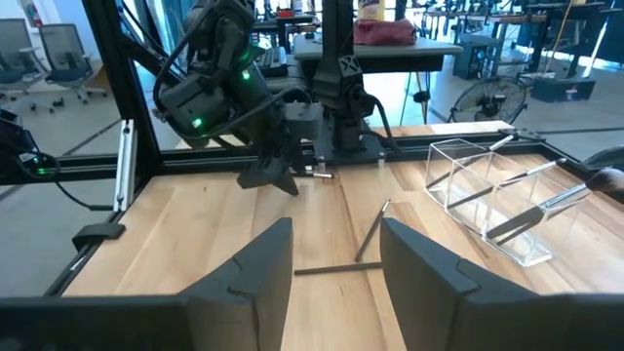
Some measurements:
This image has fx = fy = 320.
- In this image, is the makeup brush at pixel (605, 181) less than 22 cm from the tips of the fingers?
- no
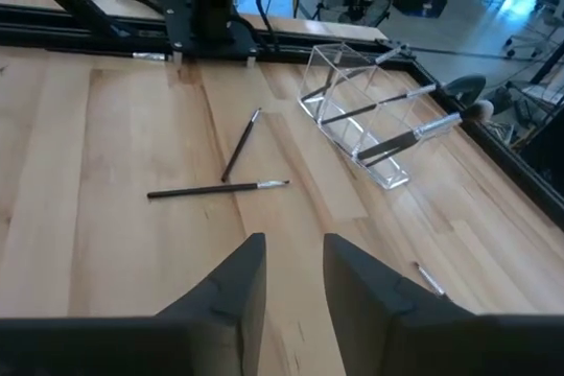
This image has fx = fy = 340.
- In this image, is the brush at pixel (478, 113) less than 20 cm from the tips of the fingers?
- no
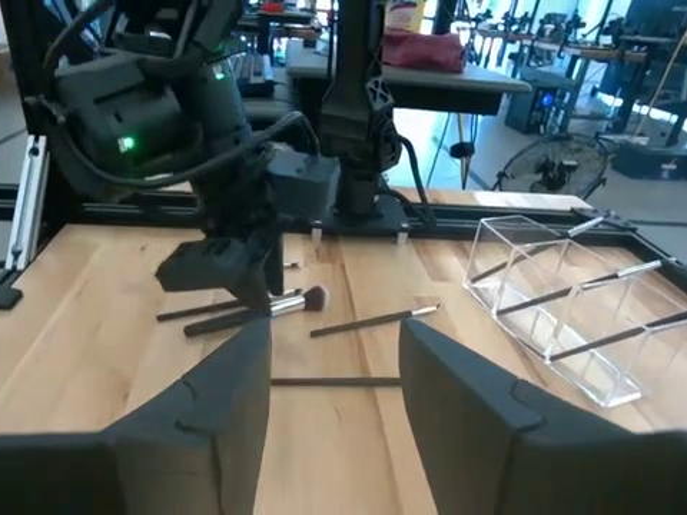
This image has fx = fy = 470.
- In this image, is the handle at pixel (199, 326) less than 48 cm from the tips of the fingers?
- yes
